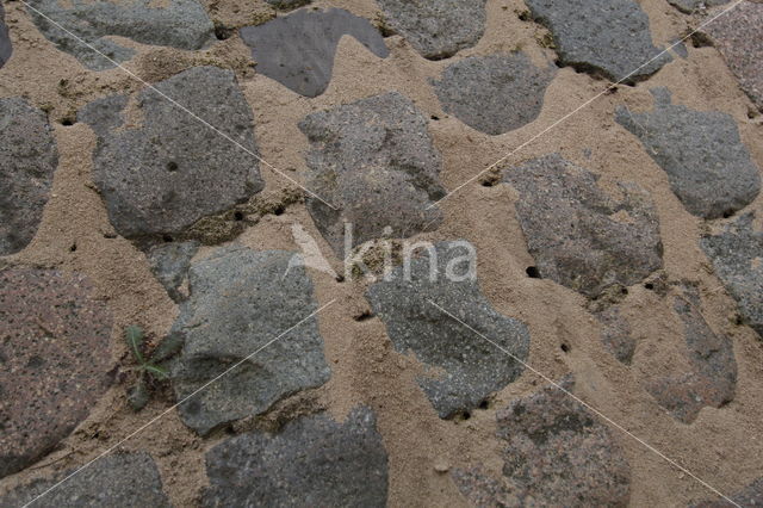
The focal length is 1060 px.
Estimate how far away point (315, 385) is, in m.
0.814
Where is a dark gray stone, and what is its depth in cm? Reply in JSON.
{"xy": [240, 330], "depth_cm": 82.3}
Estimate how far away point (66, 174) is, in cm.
86.7
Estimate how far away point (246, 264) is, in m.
0.855
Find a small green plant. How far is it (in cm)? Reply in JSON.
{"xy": [149, 364], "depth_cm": 81.4}
